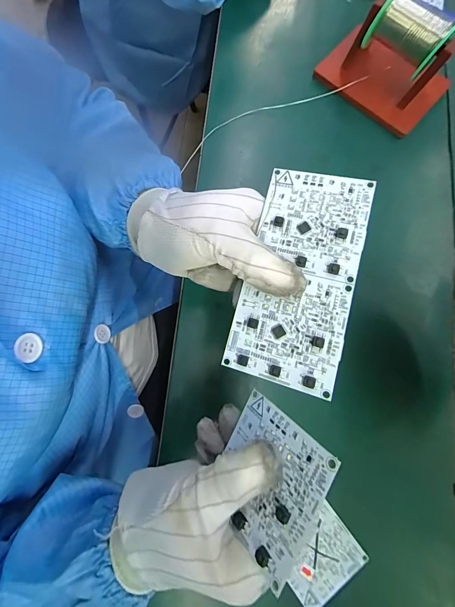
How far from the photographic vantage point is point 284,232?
0.703 ft

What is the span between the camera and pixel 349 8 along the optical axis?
39.8cm

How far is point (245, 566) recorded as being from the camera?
0.618ft

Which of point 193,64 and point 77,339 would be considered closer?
point 77,339

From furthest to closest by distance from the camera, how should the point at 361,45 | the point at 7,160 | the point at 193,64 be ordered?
the point at 193,64 → the point at 361,45 → the point at 7,160

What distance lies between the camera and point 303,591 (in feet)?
1.088

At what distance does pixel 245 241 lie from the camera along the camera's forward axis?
0.198 m

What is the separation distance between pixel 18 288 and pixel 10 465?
0.117 metres

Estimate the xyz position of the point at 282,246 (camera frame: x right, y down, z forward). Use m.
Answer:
(0.035, -0.041, 0.214)

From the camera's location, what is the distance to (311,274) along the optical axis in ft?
0.685

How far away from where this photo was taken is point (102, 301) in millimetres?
330

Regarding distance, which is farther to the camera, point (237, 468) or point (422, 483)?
point (422, 483)

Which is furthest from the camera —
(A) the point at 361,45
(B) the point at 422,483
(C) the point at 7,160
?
(B) the point at 422,483

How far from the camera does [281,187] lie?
8.55 inches

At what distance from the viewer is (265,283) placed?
198 mm

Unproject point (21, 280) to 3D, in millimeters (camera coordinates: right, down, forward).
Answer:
(-142, -17, 201)

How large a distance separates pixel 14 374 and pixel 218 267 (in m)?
0.160

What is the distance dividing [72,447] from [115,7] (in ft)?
2.364

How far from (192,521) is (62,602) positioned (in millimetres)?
116

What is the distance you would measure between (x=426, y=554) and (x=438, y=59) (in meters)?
0.529

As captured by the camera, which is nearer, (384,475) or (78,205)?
(78,205)

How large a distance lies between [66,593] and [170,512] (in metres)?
0.099

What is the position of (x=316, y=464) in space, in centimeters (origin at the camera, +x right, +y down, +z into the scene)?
(4.3, 7.9, 17.9)
